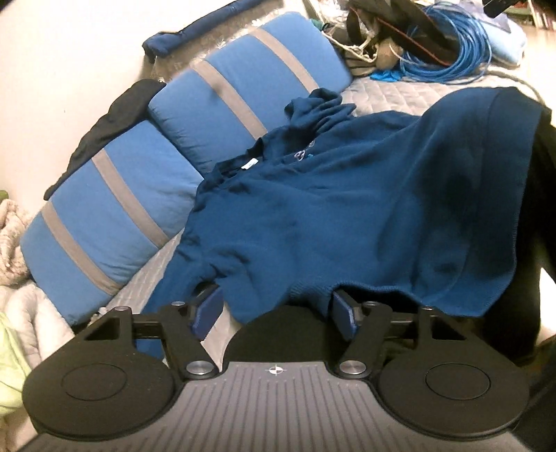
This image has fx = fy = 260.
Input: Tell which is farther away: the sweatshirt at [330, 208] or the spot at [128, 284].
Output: The spot at [128, 284] is deeper.
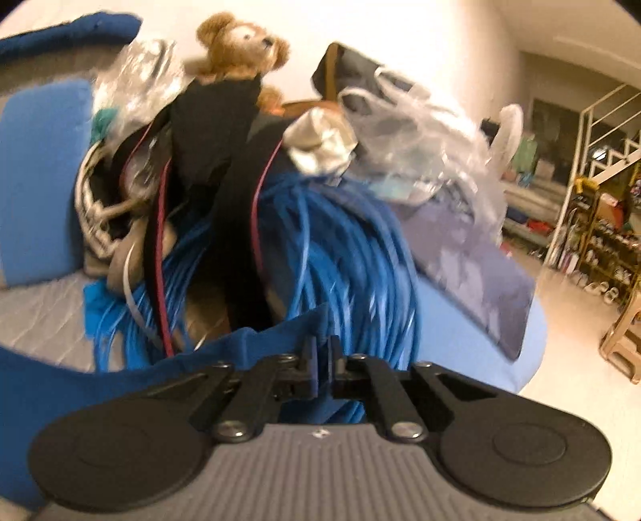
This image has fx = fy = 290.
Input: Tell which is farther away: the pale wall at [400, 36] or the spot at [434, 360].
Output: The pale wall at [400, 36] is deeper.
